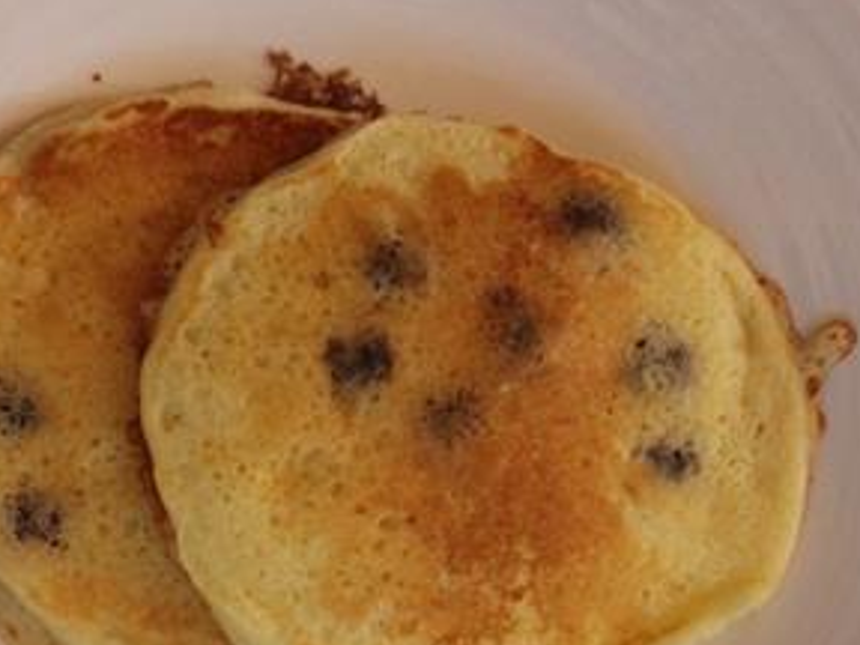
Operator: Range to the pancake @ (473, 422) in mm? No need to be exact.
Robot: 380 mm
